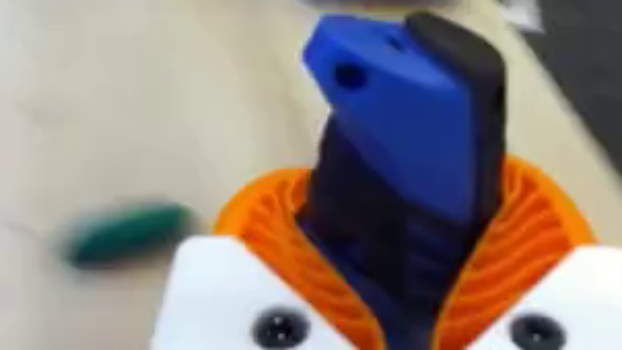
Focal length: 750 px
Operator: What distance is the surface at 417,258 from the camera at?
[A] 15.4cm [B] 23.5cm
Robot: [A]
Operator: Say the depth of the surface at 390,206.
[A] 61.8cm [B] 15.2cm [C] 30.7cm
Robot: [B]
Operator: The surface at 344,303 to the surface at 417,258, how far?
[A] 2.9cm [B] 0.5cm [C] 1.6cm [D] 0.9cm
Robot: [A]
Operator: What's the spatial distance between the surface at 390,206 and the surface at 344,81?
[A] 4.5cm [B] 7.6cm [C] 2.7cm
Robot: [C]
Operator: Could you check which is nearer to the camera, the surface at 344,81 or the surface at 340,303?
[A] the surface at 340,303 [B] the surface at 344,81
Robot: [A]
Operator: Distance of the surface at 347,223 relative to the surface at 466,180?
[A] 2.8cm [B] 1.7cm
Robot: [A]
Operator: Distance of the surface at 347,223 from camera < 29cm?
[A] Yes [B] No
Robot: [A]
